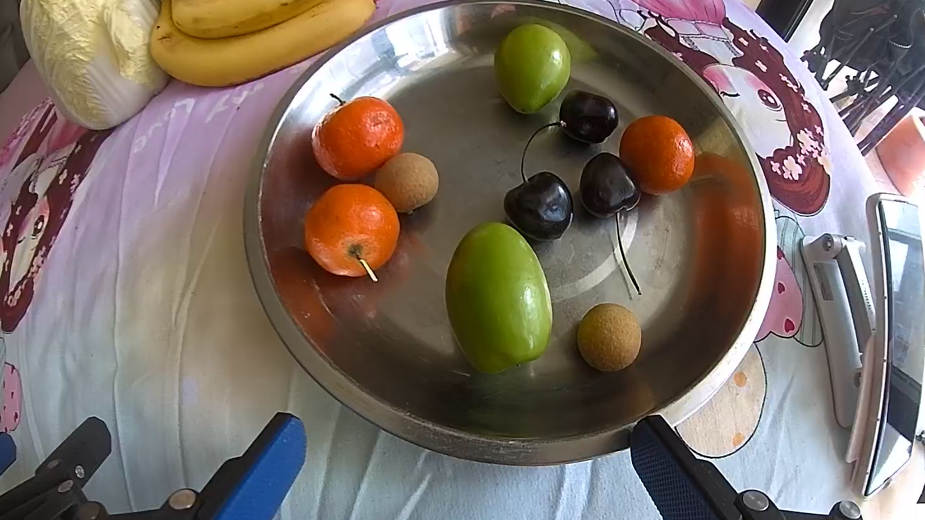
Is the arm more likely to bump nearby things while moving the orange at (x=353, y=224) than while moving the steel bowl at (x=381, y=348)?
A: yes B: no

B

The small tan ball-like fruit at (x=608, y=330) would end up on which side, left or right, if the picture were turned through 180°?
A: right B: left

B

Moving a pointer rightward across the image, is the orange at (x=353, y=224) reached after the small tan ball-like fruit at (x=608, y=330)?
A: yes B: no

B

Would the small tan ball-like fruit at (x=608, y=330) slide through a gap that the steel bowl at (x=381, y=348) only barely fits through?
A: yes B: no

A

